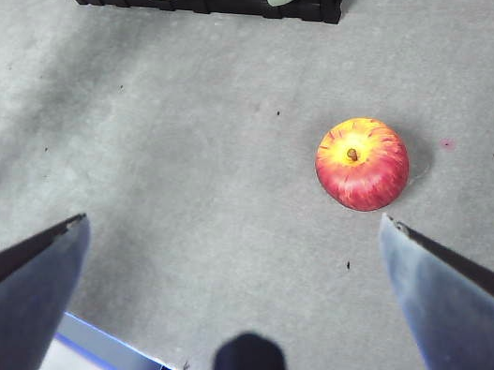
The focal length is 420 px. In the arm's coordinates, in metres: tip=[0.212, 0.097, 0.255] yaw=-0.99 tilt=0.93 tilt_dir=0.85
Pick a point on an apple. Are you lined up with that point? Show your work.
Apple: pixel (361, 155)
Spot straight below the gripper: (344, 322)
Gap right in the picture ~ 0.033 m
Gap up in the picture ~ 0.110 m
Picture right, in the arm's axes = (cos(yaw), sin(yaw)) = (cos(-0.99), sin(-0.99)) = (0.549, -0.836)
Picture up, in the arm's axes = (-sin(yaw), cos(yaw)) = (0.836, 0.549)
Move = gap right * picture right + gap up * picture up = 0.033 * (0.549, -0.836) + 0.110 * (0.836, 0.549) = (0.110, 0.033) m
New position = tip + move = (0.212, 0.097) + (0.110, 0.033) = (0.322, 0.130) m
Distance to move = sqrt(0.110**2 + 0.033**2) = 0.115 m
Lined up (within 0.02 m)? 0.115 >= 0.02, so no
